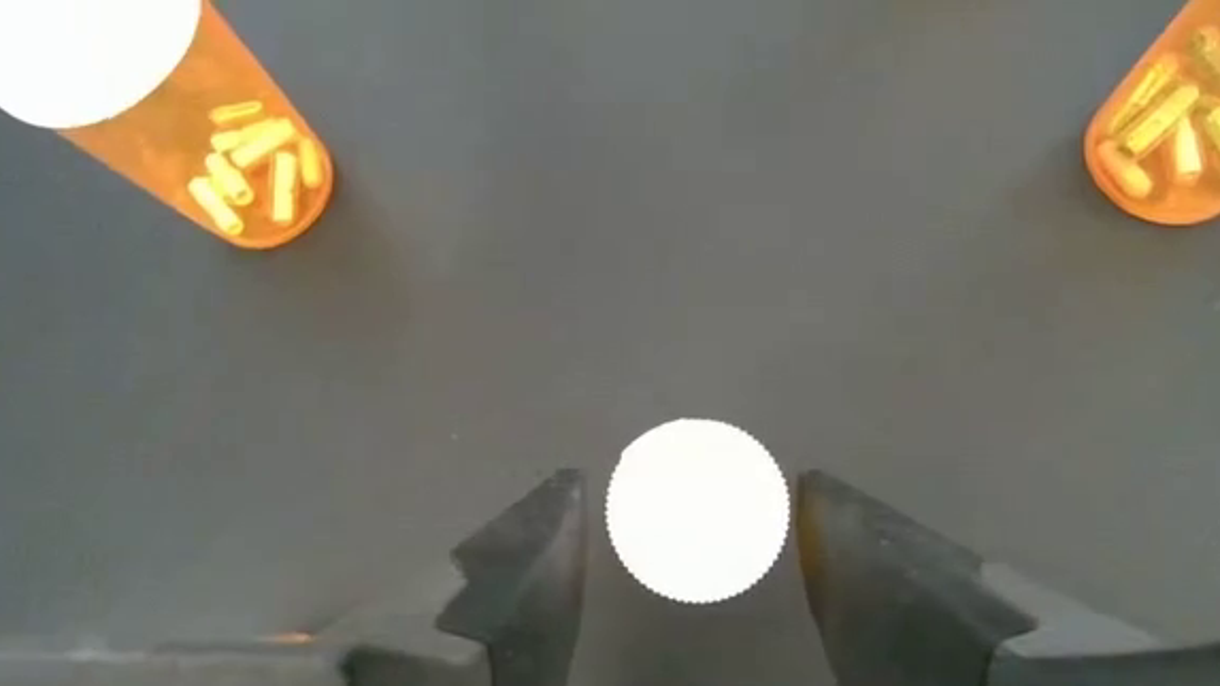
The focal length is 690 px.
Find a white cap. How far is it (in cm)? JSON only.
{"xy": [701, 512], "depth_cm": 10.1}
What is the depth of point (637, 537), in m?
0.102
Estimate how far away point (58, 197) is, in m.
0.201
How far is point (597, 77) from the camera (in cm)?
19.3
